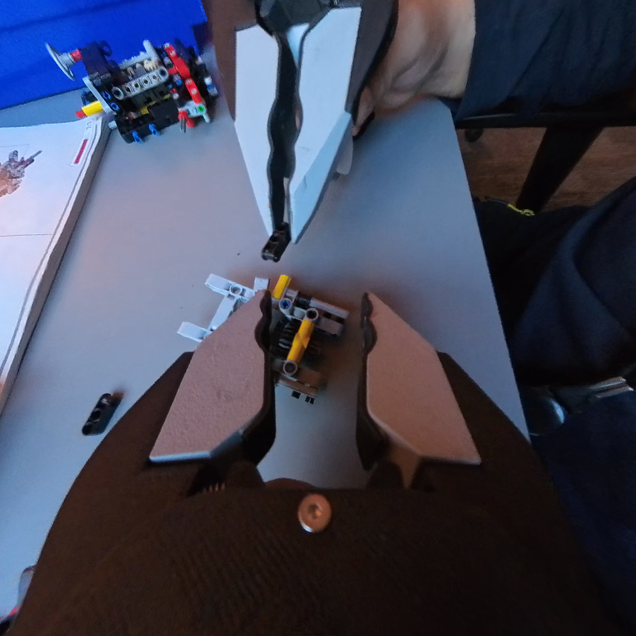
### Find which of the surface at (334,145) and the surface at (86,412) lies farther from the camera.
the surface at (86,412)

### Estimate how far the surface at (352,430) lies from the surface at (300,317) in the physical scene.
about 70 millimetres

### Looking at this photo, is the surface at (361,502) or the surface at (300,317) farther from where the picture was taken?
the surface at (300,317)

